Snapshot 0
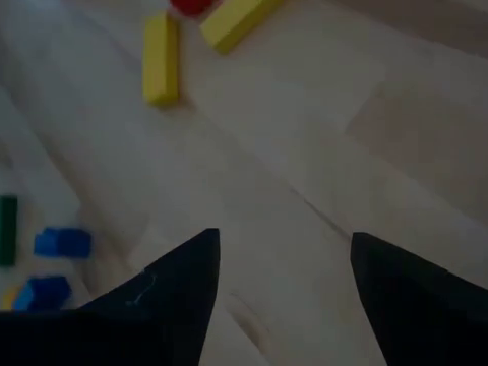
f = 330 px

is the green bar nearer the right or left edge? left
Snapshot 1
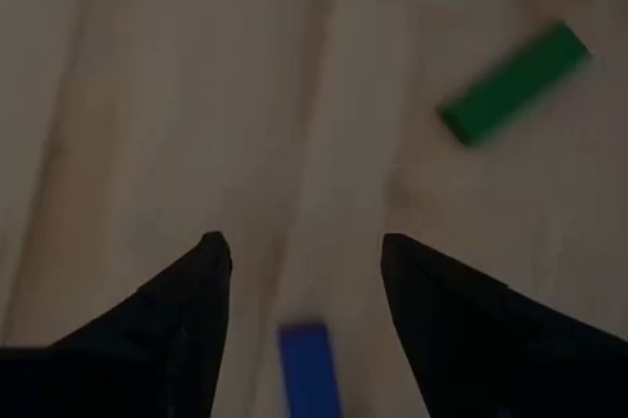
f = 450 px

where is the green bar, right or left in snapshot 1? right
